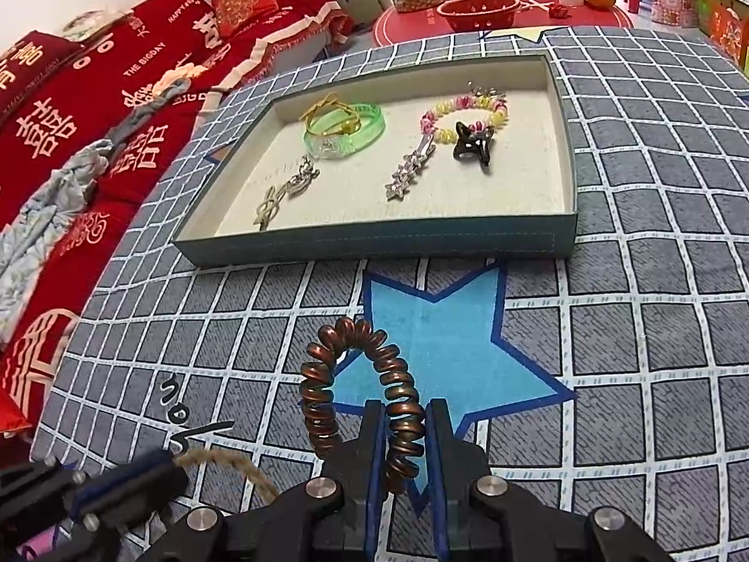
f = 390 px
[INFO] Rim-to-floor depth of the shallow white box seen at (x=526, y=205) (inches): 1.2 inches
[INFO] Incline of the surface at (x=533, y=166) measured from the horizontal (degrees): 2 deg
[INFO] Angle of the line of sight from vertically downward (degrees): 42 deg
